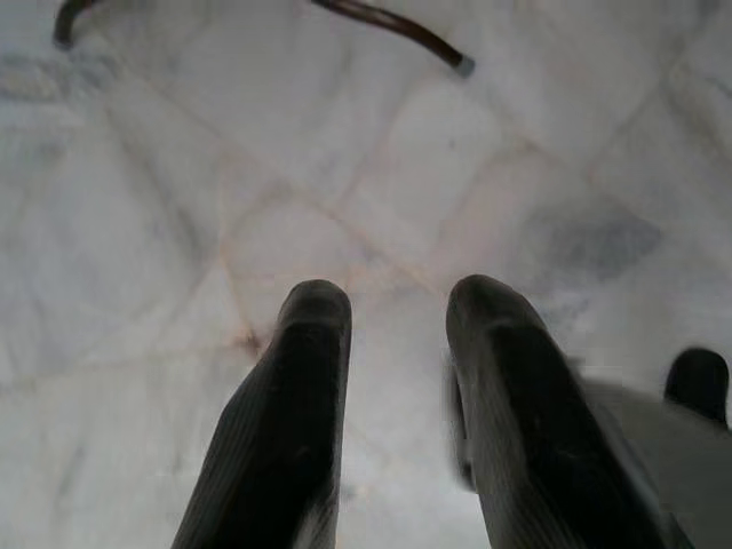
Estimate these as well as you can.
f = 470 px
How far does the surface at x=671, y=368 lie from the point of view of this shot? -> I'd estimate 24.3 in.
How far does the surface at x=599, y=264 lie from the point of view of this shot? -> I'd estimate 24.8 in.
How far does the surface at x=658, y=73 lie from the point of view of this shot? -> I'd estimate 25.2 in.
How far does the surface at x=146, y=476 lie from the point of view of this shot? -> I'd estimate 26.8 in.
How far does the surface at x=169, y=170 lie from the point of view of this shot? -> I'd estimate 27.9 in.
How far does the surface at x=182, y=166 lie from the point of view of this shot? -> I'd estimate 27.8 in.
